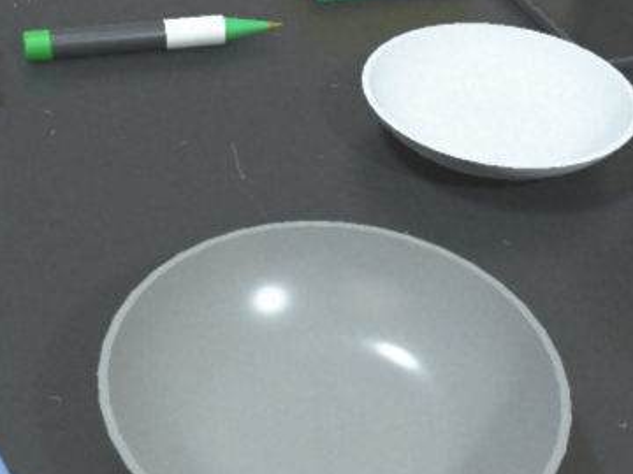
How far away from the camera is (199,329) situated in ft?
1.262

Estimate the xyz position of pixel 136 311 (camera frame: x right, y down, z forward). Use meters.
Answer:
(-0.063, 0.026, 0.362)

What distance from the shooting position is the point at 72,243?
44.4cm

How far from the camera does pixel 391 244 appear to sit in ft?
1.315

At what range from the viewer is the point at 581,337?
42.2 centimetres

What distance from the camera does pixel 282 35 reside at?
1.960 ft

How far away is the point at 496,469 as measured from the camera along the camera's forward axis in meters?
0.346

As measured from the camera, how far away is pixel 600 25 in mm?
612

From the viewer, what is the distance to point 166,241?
0.449 meters
